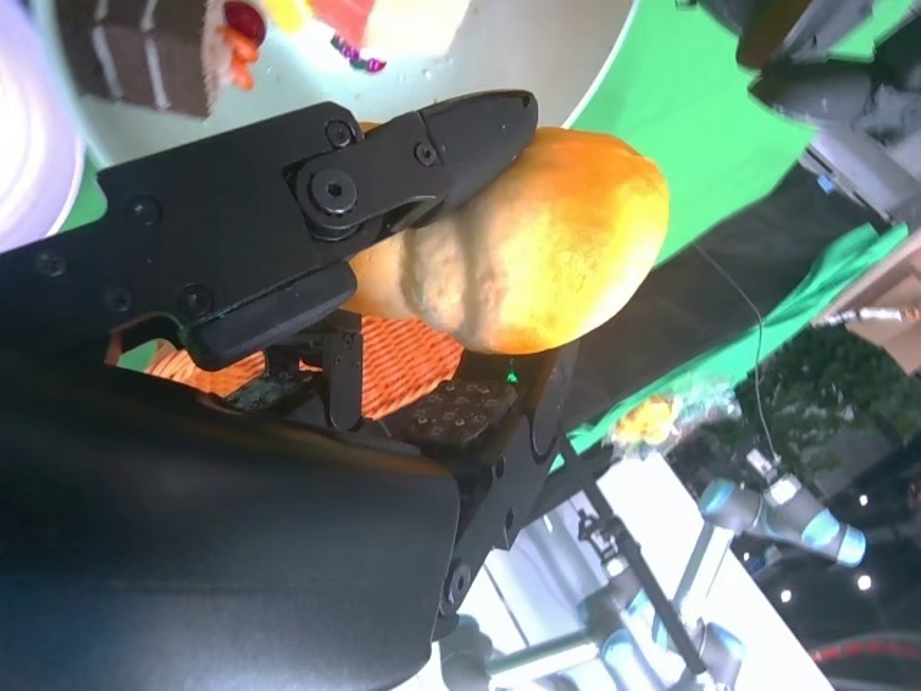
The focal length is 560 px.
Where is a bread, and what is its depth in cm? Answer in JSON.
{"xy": [533, 265], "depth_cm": 10.5}
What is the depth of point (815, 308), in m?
1.11
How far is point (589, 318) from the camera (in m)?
0.11
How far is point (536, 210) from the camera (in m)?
0.10
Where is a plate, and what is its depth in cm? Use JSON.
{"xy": [551, 49], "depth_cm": 26.6}
